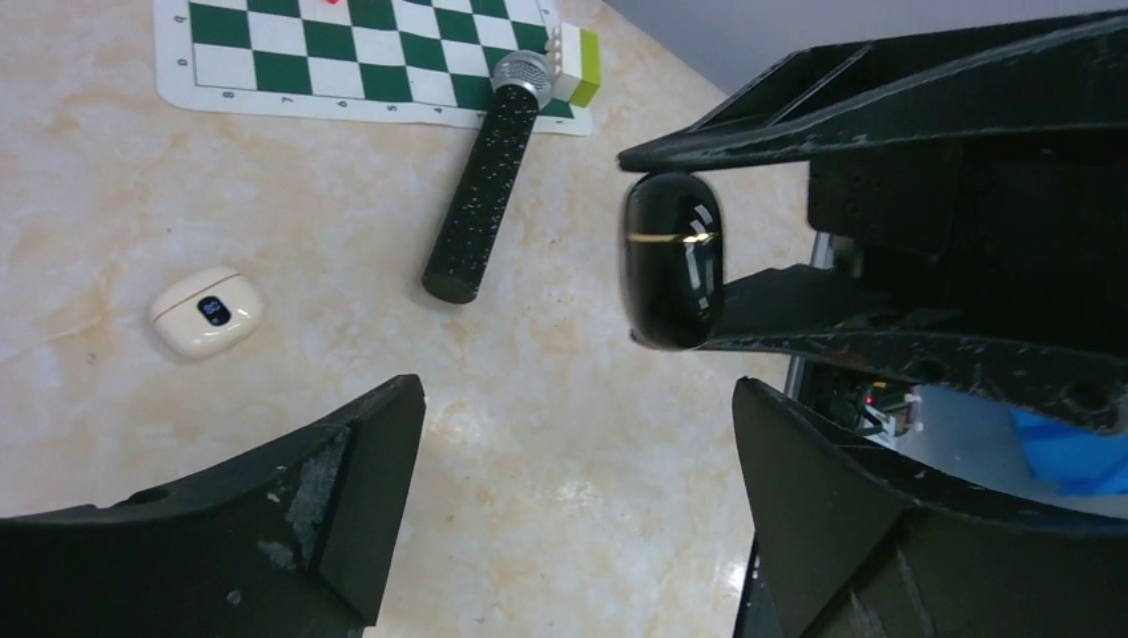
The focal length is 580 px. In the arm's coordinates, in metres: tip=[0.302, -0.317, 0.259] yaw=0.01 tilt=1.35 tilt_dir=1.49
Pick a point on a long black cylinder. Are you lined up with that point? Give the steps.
Long black cylinder: pixel (463, 245)
Going straight down, the gripper lands at: (419, 514)
Gap right in the picture ≈ 0.003 m
Gap up in the picture ≈ 0.172 m
Picture right, in the arm's axes = (cos(yaw), sin(yaw)) = (cos(0.01), sin(0.01)) = (1.000, 0.010)
Picture up, in the arm's axes = (-sin(yaw), cos(yaw)) = (-0.010, 1.000)
Move = gap right × picture right + gap up × picture up = 0.003 × (1.000, 0.010) + 0.172 × (-0.010, 1.000) = (0.001, 0.172) m
Goal = tip + move = (0.302, -0.317) + (0.001, 0.172) = (0.303, -0.145) m
Length of the move = √(0.001² + 0.172²) = 0.172 m
Lined up (within 0.02 m)? 0.172 ≥ 0.02, so no
